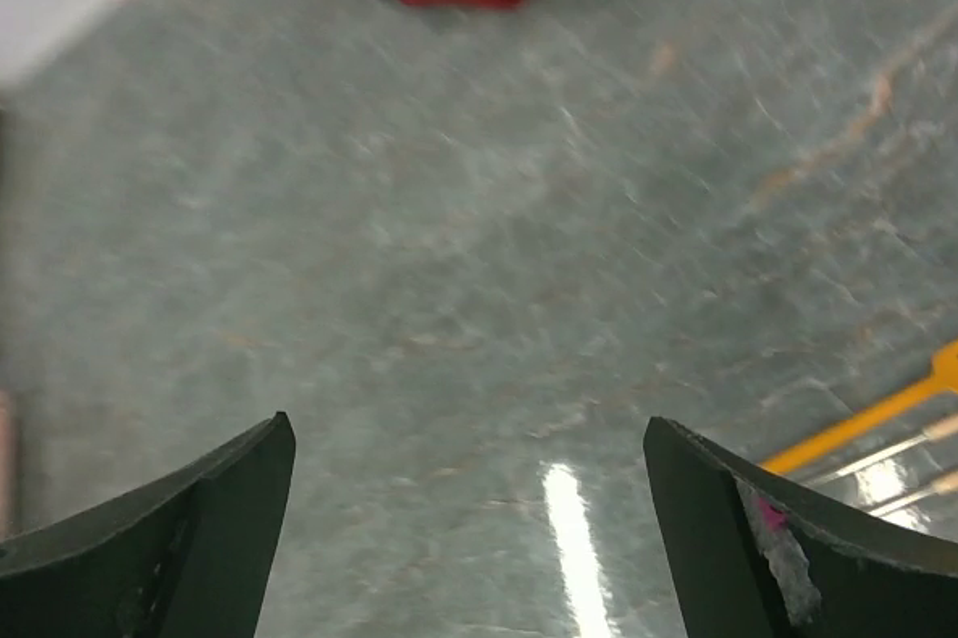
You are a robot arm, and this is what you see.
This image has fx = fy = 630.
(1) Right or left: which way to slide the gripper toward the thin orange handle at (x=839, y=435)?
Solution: Right.
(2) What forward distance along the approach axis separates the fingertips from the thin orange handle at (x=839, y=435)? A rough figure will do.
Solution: About 8cm.
